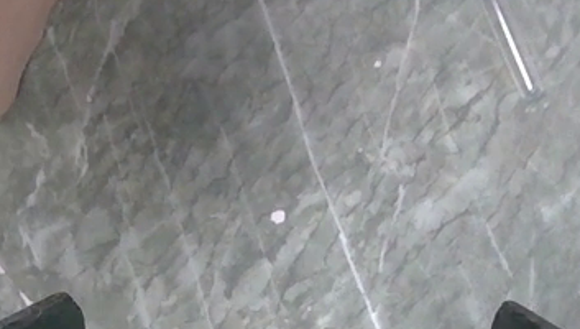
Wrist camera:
**I'd like the distance from the camera to the surface at 28,48. Give it in cm. Digits only.**
34.2

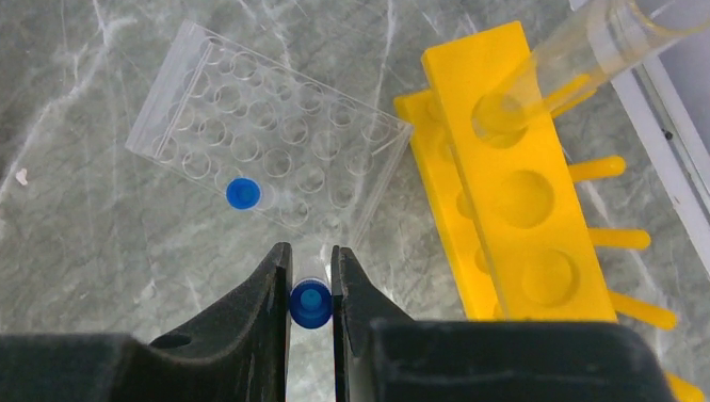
**I'd like the distance from the camera to the surface at 709,206. Give it in cm. Digits only.**
29.2

